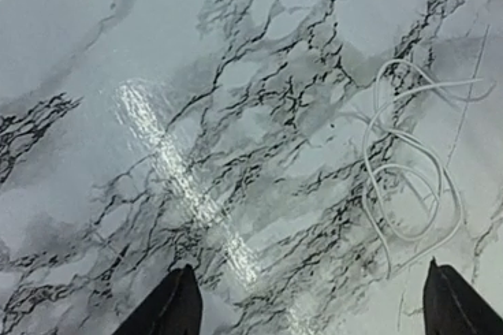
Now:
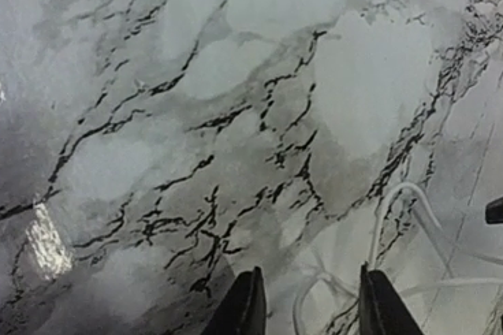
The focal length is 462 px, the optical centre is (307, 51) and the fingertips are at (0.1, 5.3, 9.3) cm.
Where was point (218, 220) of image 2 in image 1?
[294, 91]
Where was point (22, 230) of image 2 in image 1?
[204, 104]
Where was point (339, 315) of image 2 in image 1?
[378, 141]
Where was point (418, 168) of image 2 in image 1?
[421, 58]
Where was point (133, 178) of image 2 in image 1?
[250, 77]
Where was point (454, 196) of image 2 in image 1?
[457, 72]
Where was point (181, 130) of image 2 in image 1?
[269, 54]
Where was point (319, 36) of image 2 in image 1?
out of view
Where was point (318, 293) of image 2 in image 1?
[360, 127]
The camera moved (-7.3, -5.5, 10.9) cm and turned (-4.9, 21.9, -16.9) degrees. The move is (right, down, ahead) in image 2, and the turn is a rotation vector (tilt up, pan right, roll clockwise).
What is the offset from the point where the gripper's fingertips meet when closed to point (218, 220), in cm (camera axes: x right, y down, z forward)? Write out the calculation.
In image 1: (294, 91)
Lens distortion: significant, but it mostly cancels in the depth
With the camera's turn undone = (294, 91) rotated by (4.9, -21.9, 16.9) degrees = (103, 20)
Disparity in y = 20 - 220 = -200 px
Pixels from centre = 20 - 51 = -31 px
Depth = (focal length * move down - pixels from centre * move ahead) / disparity = (462 * (-5.5) - (-31) * 10.9) / (-200) = (-2541 - (-337.9)) / (-200) = -2203.1 / (-200) = 11.0 cm
Right of the camera ~ -2.3 cm
Down from the camera ~ 4.3 cm
Offset = (right, down, depth) - fingertips = (-2.3, 4.3, 11.0) - (0.1, 5.3, 9.3) = (-2.4, -1.0, 1.7) cm
Is that point where the fingertips would close? no
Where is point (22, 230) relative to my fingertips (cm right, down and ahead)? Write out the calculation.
In image 1: (204, 104)
Lens distortion: too large to triangulate
Depth ~ 7.6 cm
Right of the camera ~ -5.7 cm
Down from the camera ~ 3.6 cm
Offset = (right, down, depth) - fingertips = (-5.7, 3.6, 7.6) - (0.1, 5.3, 9.3) = (-5.8, -1.7, -1.7) cm
Is that point where the fingertips would close? no
